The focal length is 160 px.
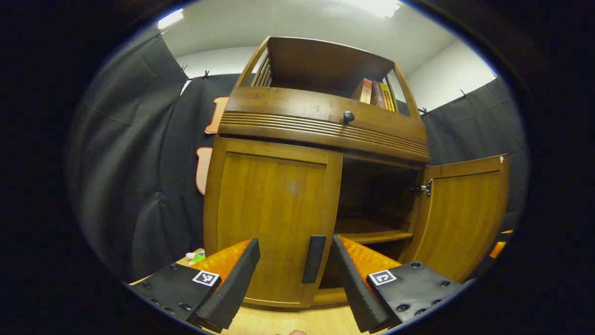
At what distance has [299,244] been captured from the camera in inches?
10.95

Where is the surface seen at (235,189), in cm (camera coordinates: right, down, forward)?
(-12.0, 4.8, 28.0)

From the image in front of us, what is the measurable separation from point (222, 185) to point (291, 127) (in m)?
0.190

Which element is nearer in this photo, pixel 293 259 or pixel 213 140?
pixel 293 259

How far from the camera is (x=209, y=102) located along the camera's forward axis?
31.53 inches

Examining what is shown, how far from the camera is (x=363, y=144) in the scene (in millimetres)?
310

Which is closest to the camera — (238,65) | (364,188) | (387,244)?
(387,244)

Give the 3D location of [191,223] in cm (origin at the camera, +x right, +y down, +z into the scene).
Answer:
(-66.7, 39.9, 75.3)

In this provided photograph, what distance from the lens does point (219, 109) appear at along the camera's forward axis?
0.792m

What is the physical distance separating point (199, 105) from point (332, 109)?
927mm

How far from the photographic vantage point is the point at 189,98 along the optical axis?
76.4 centimetres

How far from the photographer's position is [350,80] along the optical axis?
64.4 cm

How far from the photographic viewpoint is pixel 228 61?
120.3cm

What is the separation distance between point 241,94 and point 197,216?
842 mm

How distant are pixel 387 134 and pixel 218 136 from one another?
388mm

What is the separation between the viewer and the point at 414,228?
305 millimetres

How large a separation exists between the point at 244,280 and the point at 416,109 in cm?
60.2

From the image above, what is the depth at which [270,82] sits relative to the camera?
0.706 m

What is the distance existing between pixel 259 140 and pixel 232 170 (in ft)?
0.287

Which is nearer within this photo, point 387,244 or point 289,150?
point 289,150

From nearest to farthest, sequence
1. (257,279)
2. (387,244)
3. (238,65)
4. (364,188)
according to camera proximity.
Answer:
(257,279) < (387,244) < (364,188) < (238,65)

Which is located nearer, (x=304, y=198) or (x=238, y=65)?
(x=304, y=198)

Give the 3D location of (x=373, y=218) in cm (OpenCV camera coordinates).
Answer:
(31.8, 24.0, 56.1)
